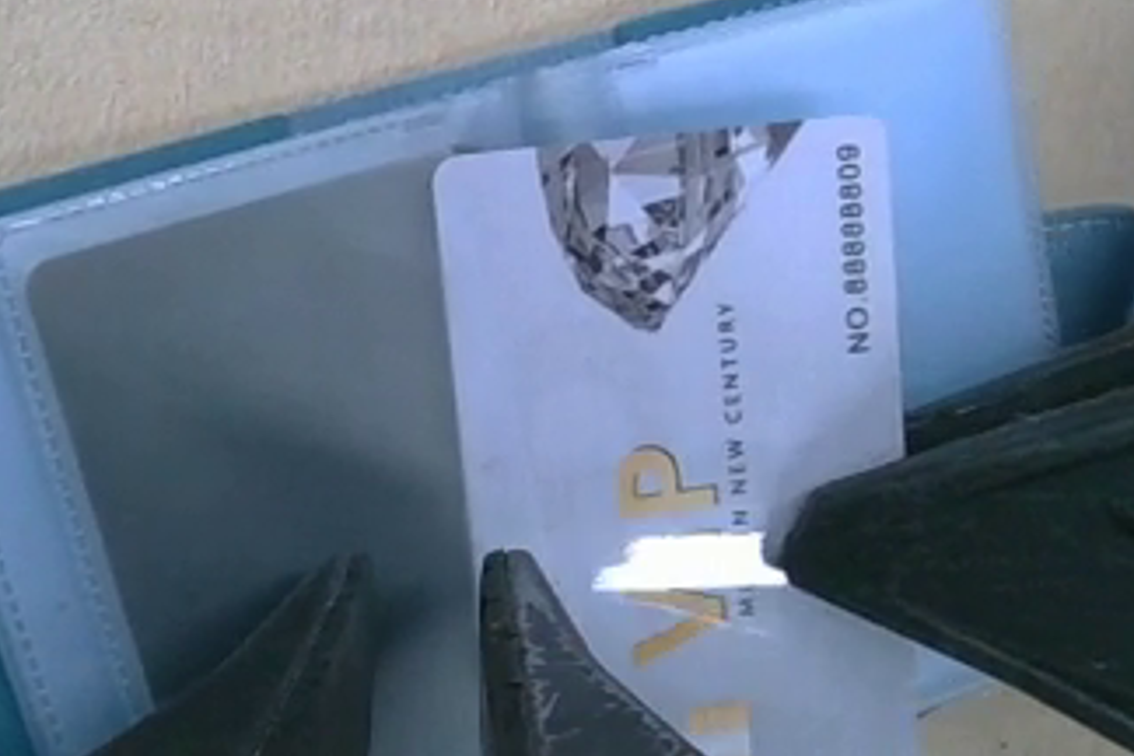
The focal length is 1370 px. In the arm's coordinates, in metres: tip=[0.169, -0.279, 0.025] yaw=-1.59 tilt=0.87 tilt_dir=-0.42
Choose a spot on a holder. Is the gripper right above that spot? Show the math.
Holder: at (201, 414)
Where the gripper would land: (395, 570)
Error right in the picture: about -0.022 m
Error up in the picture: about 0.019 m
Picture right, in the arm's axes = (cos(yaw), sin(yaw)) = (cos(-1.59), sin(-1.59)) = (-0.019, -1.000)
Picture up, in the arm's axes = (-sin(yaw), cos(yaw)) = (1.000, -0.019)
Move = error right * picture right + error up * picture up = -0.022 * (-0.019, -1.000) + 0.019 * (1.000, -0.019) = (0.019, 0.022) m
Target = tip + move = (0.169, -0.279) + (0.019, 0.022) = (0.188, -0.257) m
Distance to move = sqrt(0.019^2 + 0.022^2) = 0.029 m
Lined up (within 0.02 m)? 0.029 >= 0.02, so no
